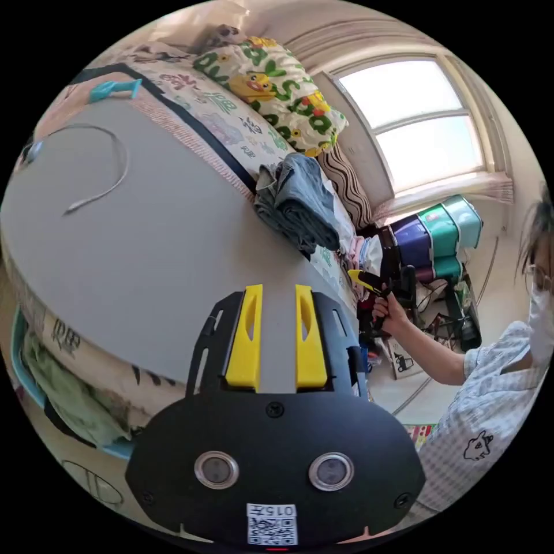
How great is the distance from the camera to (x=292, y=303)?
50.7cm

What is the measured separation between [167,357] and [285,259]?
0.426 meters

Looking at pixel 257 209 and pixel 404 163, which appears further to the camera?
pixel 404 163

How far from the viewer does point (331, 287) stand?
0.759 m

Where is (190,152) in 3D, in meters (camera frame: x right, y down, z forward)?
(-0.244, -0.351, 0.307)

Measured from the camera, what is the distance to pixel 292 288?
0.520 m

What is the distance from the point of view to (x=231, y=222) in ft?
1.263

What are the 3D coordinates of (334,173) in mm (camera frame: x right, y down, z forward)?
(495, -1010, 1250)

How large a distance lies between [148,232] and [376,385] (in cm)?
220.1

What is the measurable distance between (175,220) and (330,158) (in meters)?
1.494

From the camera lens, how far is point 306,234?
0.493 meters

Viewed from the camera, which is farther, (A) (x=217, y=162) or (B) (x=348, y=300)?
(B) (x=348, y=300)

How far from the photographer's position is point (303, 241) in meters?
0.532

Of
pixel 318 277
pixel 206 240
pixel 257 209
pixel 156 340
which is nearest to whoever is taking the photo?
pixel 156 340

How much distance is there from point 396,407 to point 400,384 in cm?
26.1

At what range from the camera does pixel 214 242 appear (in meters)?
0.339

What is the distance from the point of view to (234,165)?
425 mm

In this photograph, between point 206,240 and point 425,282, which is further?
point 425,282

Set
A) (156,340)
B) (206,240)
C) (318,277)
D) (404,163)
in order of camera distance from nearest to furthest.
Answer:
(156,340), (206,240), (318,277), (404,163)

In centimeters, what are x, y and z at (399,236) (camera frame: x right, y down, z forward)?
(125.2, -48.3, 139.7)

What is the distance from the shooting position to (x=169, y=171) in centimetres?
26.5

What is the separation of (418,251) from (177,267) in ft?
6.205

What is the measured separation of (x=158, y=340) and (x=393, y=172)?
7.796ft
